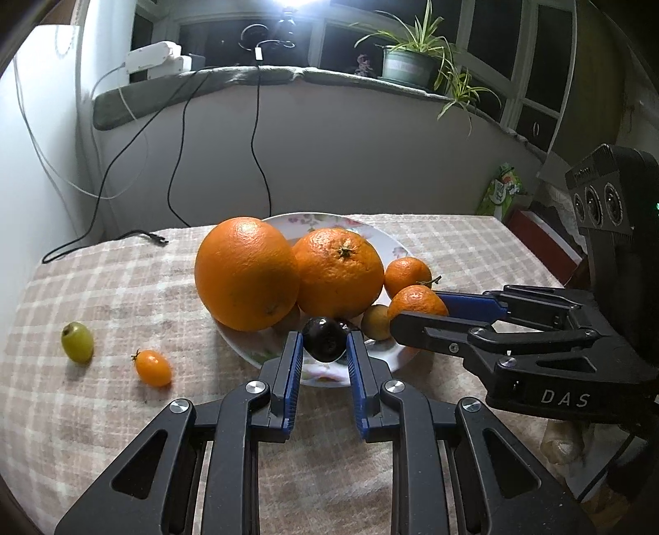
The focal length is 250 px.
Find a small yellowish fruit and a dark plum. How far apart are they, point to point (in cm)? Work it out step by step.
Small yellowish fruit: at (376, 321), depth ≈ 16.8 cm
Dark plum: at (325, 338), depth ≈ 12.0 cm
Offset across the image ≈ 3.4 cm
Depth offset = 16.8 − 12.0 = 4.8 cm
Straight-line distance = √(offset across the image² + depth offset²) = √(3.4² + 4.8²) = 5.9 cm
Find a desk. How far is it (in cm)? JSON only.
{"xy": [124, 288], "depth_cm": 19.4}
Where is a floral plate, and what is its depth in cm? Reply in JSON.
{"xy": [321, 373], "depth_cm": 14.4}
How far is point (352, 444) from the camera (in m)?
0.134
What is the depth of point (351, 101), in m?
0.456
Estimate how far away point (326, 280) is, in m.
0.163
